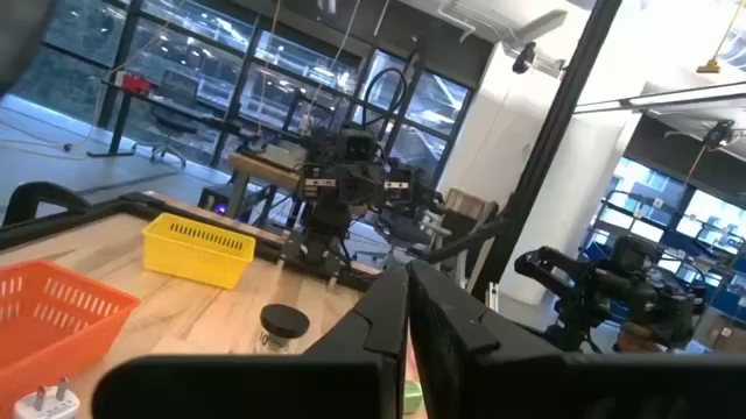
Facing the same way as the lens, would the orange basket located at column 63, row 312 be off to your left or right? left
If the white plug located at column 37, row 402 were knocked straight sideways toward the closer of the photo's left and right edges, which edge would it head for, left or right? left
